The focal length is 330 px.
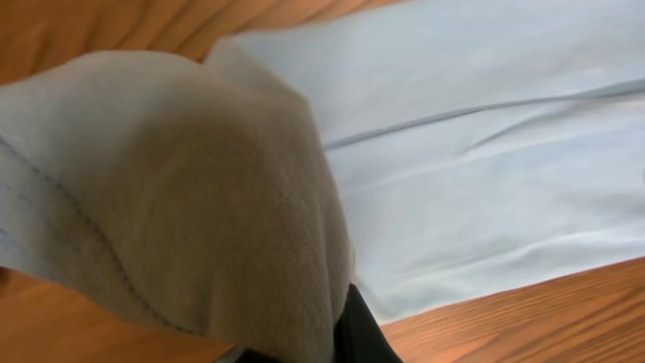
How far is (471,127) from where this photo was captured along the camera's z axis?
0.667 ft

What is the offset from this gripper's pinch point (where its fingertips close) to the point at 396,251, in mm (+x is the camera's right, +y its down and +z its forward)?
(50, 13, 125)

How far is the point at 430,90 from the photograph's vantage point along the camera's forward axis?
19.7 centimetres

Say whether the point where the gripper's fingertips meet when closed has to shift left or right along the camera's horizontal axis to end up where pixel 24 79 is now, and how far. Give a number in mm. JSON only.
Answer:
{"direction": "left", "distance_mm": 166}

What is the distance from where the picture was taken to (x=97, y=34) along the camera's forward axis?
17.8cm

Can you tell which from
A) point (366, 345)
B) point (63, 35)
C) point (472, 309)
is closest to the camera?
point (366, 345)

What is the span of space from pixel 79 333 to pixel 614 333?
0.388m

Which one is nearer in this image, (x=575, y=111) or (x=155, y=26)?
(x=155, y=26)

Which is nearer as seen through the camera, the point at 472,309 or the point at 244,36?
the point at 244,36

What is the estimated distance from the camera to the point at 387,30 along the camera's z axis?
7.37 inches

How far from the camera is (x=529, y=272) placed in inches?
9.06

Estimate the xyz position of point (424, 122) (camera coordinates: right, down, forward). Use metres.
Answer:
(0.062, -0.037, 0.201)

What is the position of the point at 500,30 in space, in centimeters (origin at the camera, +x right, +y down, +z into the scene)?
(10.4, -8.9, 19.1)

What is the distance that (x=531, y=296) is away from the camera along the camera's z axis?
0.776 ft

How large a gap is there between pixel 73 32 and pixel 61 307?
0.172 metres

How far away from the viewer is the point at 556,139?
8.23 inches

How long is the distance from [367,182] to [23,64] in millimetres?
206

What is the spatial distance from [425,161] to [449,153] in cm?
1.6

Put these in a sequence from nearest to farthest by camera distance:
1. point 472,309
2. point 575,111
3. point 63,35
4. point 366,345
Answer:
point 366,345 → point 63,35 → point 575,111 → point 472,309

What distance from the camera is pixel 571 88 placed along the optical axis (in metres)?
0.202

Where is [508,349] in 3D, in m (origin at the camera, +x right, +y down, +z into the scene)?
(0.140, 0.127, 0.246)

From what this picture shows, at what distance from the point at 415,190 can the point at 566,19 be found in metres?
0.134

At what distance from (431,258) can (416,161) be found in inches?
2.70

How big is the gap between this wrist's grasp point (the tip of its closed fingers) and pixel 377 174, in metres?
0.123

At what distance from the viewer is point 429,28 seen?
0.618 feet

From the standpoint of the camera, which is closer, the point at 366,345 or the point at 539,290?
the point at 366,345

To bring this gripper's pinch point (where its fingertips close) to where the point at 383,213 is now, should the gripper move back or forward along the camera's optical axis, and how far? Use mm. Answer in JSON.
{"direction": "forward", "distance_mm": 118}
